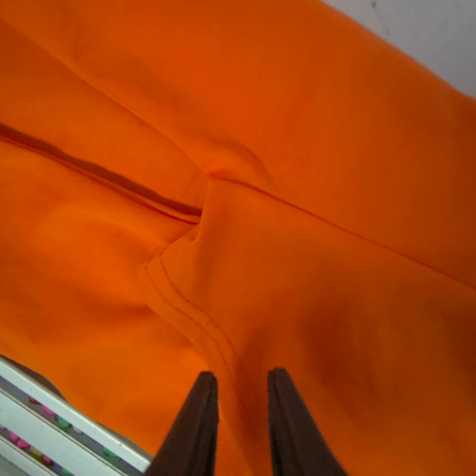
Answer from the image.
- the orange shirt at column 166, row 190 vertical displacement from TCP boresight, wrist camera: 47 mm up
- L/R offset from the jaws to the orange shirt: 36 mm to the left
- end effector to the orange shirt axial: 60 mm
